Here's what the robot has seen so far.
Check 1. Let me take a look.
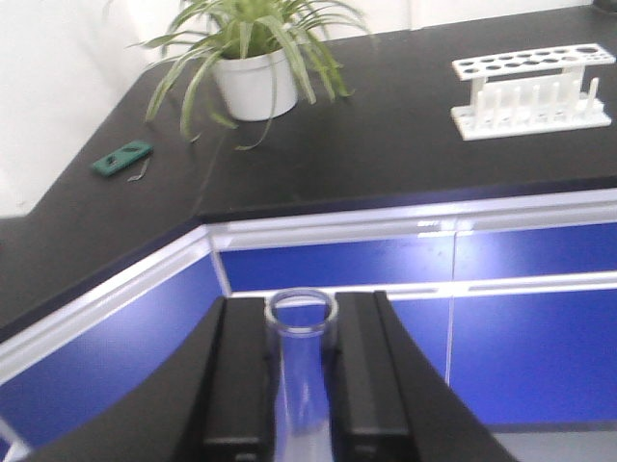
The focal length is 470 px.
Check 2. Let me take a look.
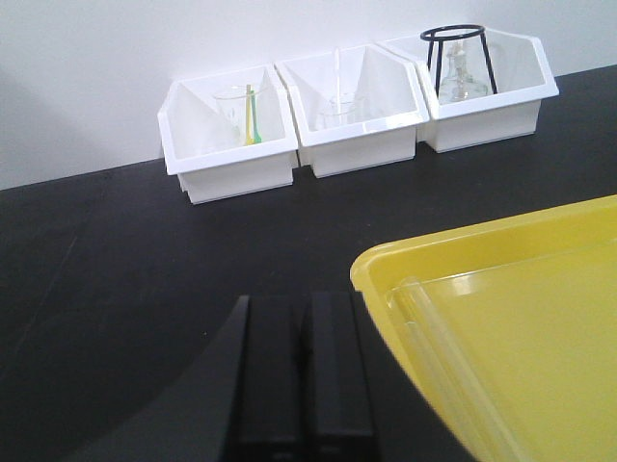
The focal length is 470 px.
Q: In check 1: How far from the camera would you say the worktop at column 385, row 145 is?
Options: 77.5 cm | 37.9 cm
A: 77.5 cm
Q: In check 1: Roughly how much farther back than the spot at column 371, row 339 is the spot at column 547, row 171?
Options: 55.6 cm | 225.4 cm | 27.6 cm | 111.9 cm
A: 55.6 cm
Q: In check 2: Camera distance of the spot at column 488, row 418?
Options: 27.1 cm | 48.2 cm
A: 27.1 cm
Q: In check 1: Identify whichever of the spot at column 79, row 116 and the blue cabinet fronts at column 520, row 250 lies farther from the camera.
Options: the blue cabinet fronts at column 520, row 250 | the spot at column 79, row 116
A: the spot at column 79, row 116
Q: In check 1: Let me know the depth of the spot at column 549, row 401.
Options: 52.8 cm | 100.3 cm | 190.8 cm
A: 100.3 cm
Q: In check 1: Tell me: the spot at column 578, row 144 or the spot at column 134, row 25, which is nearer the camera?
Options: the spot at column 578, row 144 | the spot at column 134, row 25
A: the spot at column 578, row 144
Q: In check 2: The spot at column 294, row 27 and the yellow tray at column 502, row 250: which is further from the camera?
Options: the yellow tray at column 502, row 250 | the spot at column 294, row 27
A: the spot at column 294, row 27
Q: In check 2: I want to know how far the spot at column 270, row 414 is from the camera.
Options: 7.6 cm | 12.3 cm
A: 7.6 cm
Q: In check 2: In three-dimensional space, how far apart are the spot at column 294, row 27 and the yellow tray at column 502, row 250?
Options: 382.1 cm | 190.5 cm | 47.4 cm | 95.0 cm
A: 47.4 cm
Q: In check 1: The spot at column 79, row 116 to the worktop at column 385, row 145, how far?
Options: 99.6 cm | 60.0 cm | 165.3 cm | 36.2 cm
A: 60.0 cm
